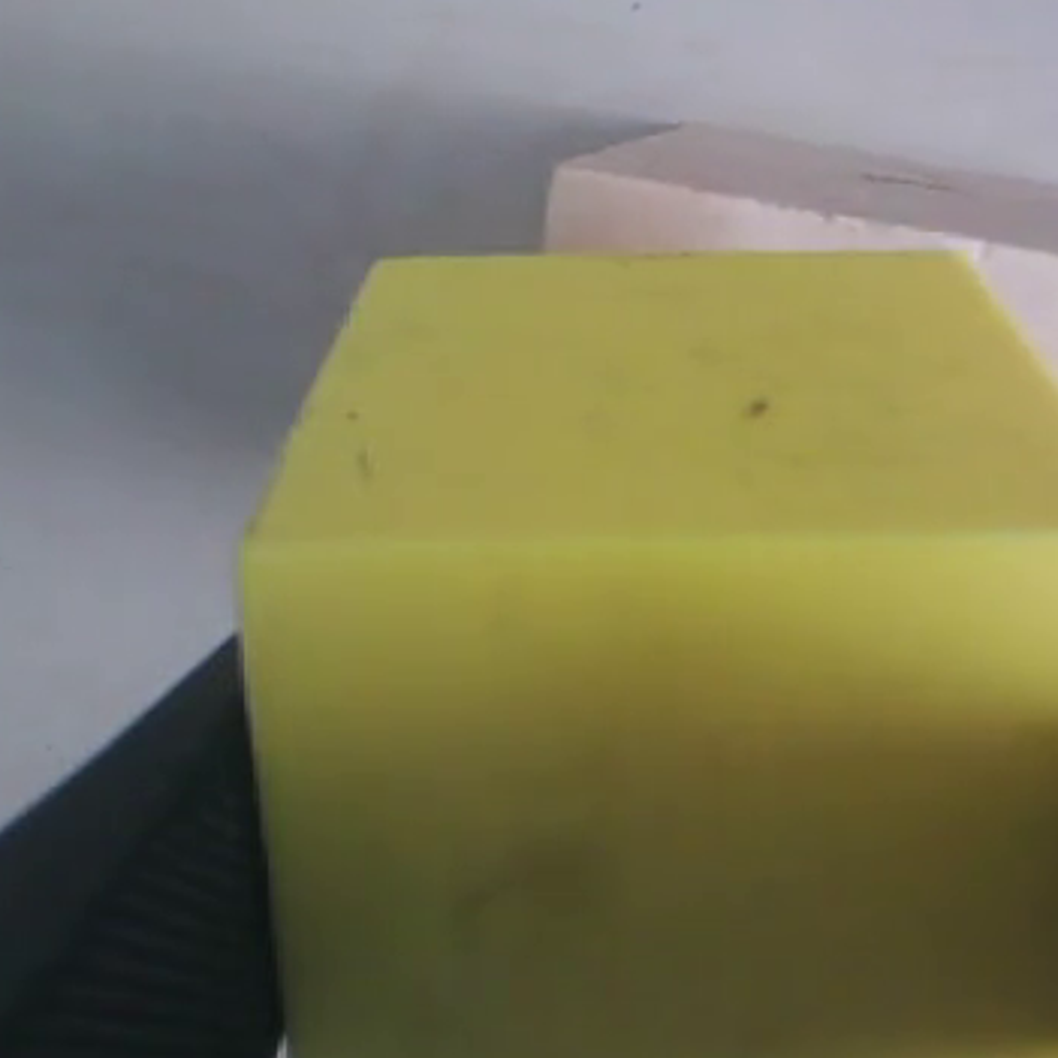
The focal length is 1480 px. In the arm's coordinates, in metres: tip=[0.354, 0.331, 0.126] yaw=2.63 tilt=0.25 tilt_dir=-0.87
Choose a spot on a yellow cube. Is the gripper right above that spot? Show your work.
Yellow cube: pixel (700, 601)
Where the gripper would land: (691, 735)
Error right in the image: about 0.005 m
Error up in the image: about 0.024 m
Image right, in the arm's axes = (cos(yaw), sin(yaw)) = (cos(2.63), sin(2.63)) = (-0.872, 0.490)
Image up, in the arm's axes = (-sin(yaw), cos(yaw)) = (-0.490, -0.872)
Move = error right * image right + error up * image up = 0.005 * (-0.872, 0.490) + 0.024 * (-0.490, -0.872) = (-0.016, -0.018) m
New position = tip + move = (0.354, 0.331) + (-0.016, -0.018) = (0.338, 0.313) m
Distance to move = sqrt((-0.016)^2 + (-0.018)^2) = 0.024 m
Lined up (within 0.02 m)? 0.024 >= 0.02, so no
